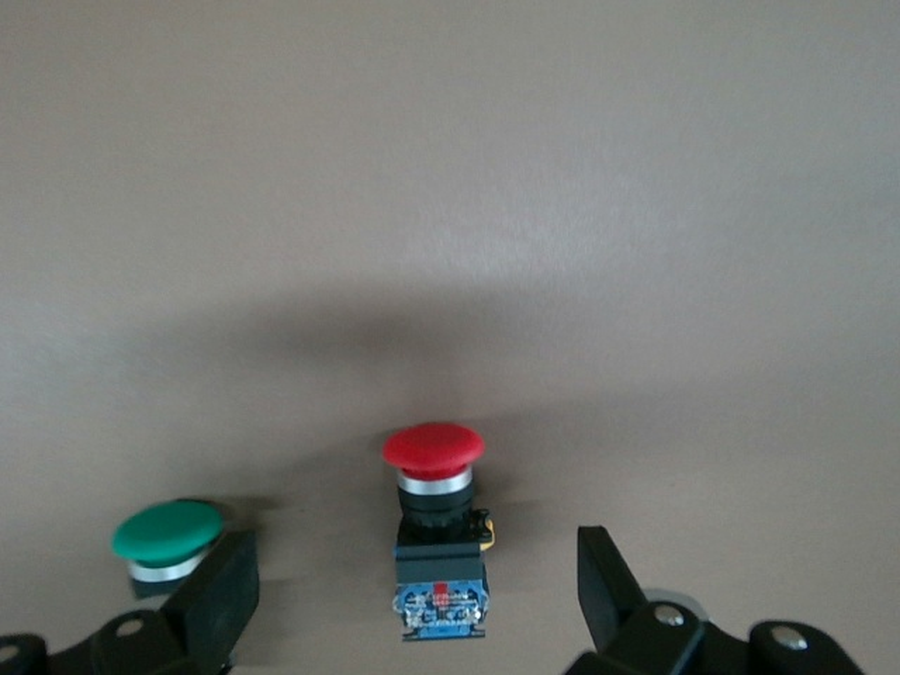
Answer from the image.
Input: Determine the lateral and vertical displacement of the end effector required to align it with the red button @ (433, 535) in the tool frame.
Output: The alignment correction needed for the red button @ (433, 535) in the end effector's frame is 4 mm to the right and 22 mm down.
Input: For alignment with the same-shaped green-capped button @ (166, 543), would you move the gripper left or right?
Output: The same-shaped green-capped button @ (166, 543) is positioned to the gripper's left.
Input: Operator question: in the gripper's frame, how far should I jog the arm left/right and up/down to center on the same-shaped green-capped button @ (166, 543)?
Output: In the gripper's frame, pointing the fingers straight at the same-shaped green-capped button @ (166, 543) calls for a shift of 99 mm to the left and 24 mm down.
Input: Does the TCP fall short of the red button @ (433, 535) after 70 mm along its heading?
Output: No.
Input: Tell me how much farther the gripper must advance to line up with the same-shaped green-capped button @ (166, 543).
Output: Ignoring sideways offset, the same-shaped green-capped button @ (166, 543) is ahead of the fingertips along the gripper's axis by 43 mm.
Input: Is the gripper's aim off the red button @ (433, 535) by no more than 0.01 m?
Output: No.
